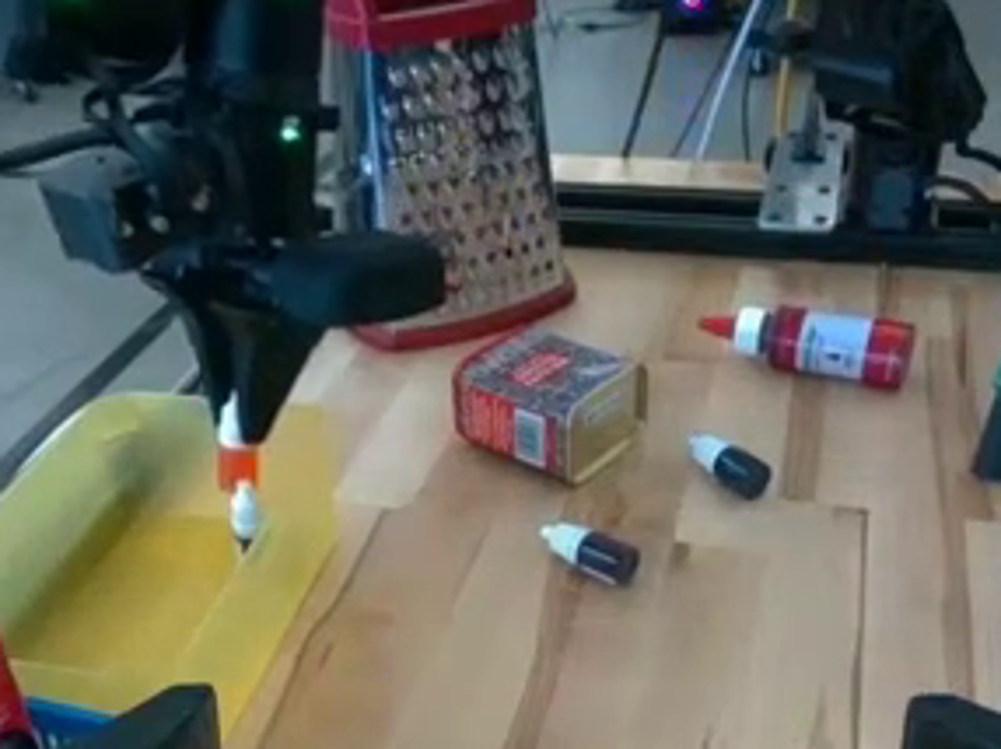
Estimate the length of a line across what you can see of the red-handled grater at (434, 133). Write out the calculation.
Physical size: about 10.5 cm
Edges: (344, 146), (545, 119)
Size in the image = sqrt((545 - 344)^2 + (146 - 119)^2) = 203 px
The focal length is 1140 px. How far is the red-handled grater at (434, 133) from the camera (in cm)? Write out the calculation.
Distance from the camera = focal length * physical size / size in the image = 1140 * 10.5 / 203 = 59.0 cm
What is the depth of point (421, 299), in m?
0.417
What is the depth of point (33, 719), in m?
0.362
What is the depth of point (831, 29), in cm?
56.4
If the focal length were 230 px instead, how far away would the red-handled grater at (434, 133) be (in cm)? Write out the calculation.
Distance from the camera = focal length * physical size / size in the image = 230 * 10.5 / 203 = 11.9 cm
